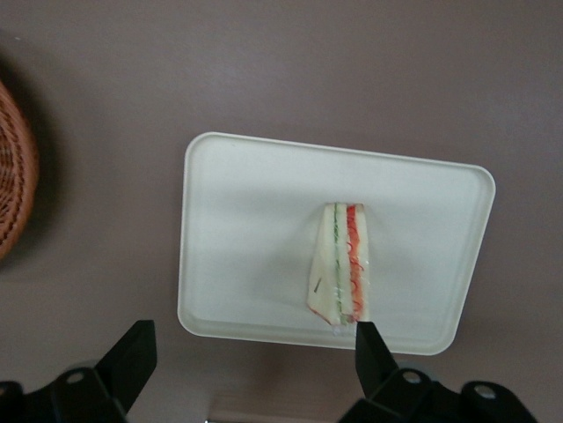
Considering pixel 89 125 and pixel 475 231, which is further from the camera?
pixel 475 231

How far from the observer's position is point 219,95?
15.29 inches

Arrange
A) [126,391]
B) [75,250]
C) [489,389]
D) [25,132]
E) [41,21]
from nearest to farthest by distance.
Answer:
[489,389], [126,391], [25,132], [41,21], [75,250]

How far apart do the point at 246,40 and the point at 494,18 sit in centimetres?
27.7

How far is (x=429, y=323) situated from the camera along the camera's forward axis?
0.472 meters

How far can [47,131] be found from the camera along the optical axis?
0.390 m

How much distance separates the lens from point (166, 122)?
1.292ft

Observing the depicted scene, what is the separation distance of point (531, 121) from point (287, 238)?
32.7 centimetres

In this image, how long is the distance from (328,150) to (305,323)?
233mm

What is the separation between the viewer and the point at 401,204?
0.427 metres

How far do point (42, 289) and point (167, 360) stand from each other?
18.8cm

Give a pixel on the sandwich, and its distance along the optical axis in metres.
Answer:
(341, 264), 0.376 metres

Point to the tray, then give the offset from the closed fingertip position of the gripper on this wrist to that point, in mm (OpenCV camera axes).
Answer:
[255,220], offset (-23, -47, 262)

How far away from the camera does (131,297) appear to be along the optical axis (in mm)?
447

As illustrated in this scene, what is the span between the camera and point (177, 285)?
445 mm

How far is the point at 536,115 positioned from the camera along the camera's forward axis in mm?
405

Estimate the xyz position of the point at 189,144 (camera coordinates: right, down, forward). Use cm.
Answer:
(-10.8, -8.1, 38.9)

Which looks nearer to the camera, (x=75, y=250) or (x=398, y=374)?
(x=398, y=374)

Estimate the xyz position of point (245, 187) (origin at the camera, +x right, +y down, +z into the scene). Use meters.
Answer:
(-0.046, -0.035, 0.414)
